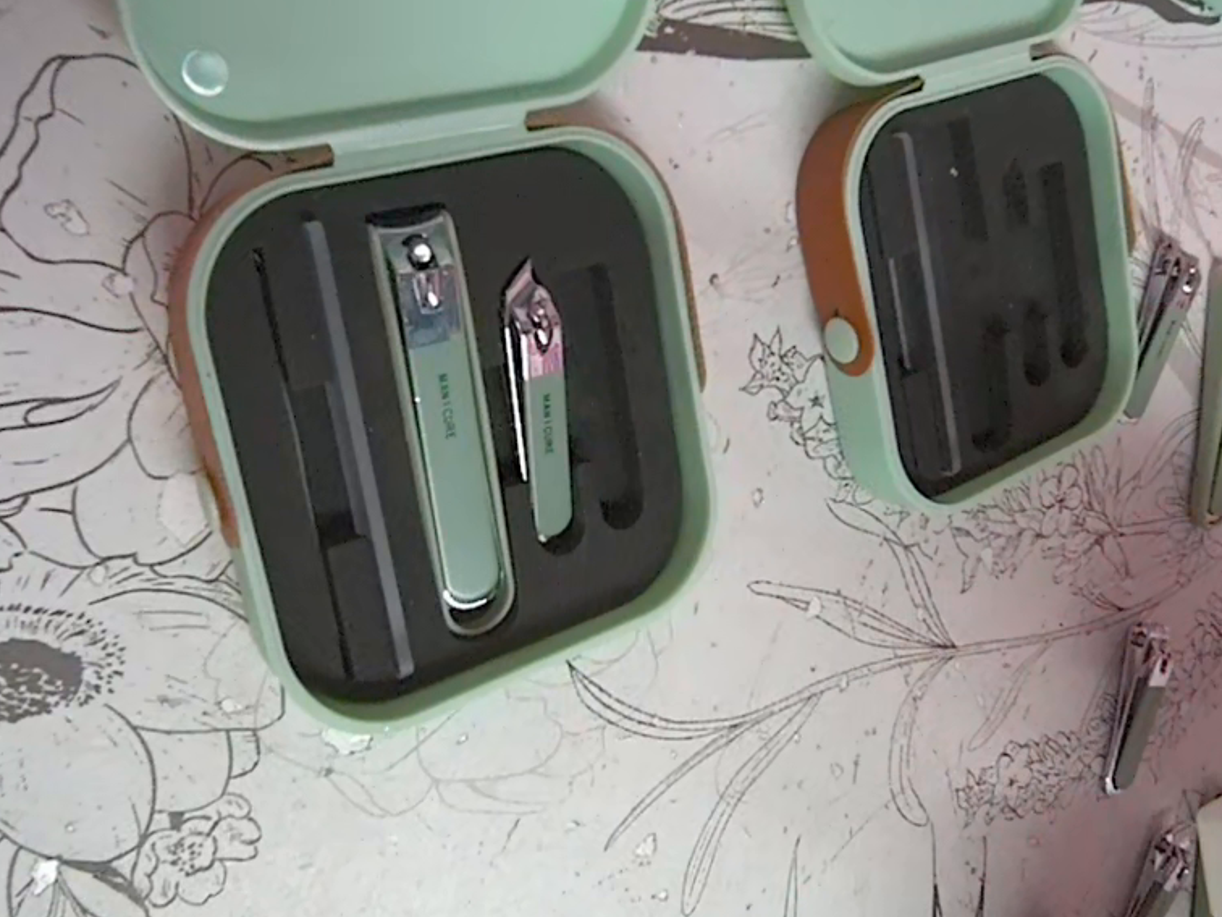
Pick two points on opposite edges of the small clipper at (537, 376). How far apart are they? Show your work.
True span ≈ 5.9 cm
Edges: (528, 262), (551, 543)
Span in the image = sqrt((551 - 528)^2 + (543 - 262)^2) = 282 px
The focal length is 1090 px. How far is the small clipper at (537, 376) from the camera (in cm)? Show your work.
Depth = focal length * true span / span in the image = 1090 * 5.9 / 282 = 22.8 cm
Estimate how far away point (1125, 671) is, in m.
0.38
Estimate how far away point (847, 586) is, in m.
0.31
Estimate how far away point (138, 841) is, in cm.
21.9
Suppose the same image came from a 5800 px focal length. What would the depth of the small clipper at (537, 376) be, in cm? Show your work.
Depth = focal length * true span / span in the image = 5800 * 5.9 / 282 = 121.3 cm
